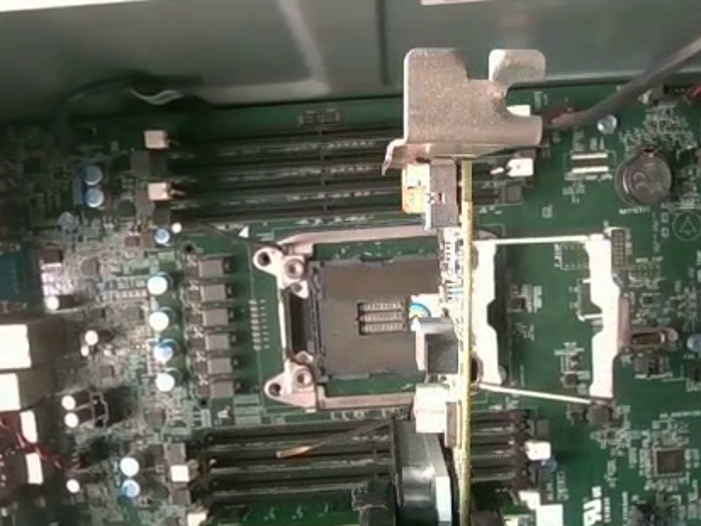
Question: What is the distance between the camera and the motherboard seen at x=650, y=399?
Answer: about 0.278 m

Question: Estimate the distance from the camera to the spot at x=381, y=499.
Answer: about 0.134 m

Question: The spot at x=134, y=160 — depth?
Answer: about 0.290 m

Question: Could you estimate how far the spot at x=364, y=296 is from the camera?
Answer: about 0.282 m

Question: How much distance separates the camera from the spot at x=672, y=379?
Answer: about 0.277 m

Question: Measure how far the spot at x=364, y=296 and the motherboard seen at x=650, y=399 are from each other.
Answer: about 0.132 m

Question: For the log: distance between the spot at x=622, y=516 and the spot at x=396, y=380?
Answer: about 0.118 m

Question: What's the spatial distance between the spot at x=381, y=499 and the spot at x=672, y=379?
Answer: about 0.195 m

